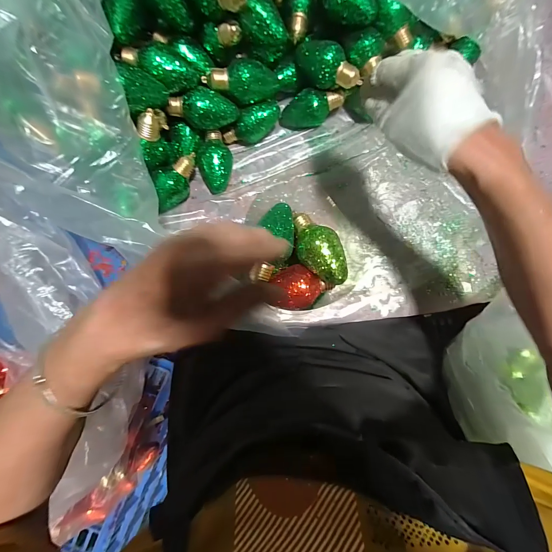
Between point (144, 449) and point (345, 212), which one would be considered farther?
point (144, 449)

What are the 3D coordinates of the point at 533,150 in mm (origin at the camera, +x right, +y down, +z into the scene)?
(401, -196, 431)

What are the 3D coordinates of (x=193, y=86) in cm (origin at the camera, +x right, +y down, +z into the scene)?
(-10.8, -24.9, 36.3)

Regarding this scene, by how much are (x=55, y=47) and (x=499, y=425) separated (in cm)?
60.2

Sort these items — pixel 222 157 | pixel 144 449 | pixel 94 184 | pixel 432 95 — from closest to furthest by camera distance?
pixel 432 95 < pixel 94 184 < pixel 222 157 < pixel 144 449

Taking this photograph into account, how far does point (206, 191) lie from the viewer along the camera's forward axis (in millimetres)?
435

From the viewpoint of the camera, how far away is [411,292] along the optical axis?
40.3 cm

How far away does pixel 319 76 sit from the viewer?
0.393 m

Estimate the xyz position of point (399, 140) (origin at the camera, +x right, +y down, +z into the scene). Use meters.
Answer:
(0.103, -0.113, 0.229)

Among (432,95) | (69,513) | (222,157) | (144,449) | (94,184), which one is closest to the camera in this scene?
(432,95)

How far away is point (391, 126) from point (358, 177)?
205 mm

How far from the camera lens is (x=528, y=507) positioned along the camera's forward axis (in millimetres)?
146

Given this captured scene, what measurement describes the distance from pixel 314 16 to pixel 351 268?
1.267ft

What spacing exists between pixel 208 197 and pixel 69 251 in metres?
0.208

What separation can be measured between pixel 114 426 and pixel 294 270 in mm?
354

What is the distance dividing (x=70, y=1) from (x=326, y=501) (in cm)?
44.5

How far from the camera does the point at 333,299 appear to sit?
41.0 cm

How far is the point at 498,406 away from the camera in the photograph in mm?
292

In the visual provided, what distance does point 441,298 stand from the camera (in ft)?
1.317

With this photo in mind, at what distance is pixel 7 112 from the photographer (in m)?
0.270

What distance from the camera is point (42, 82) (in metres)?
0.292

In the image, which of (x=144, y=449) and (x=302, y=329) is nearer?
(x=302, y=329)

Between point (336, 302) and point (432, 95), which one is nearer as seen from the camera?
point (432, 95)
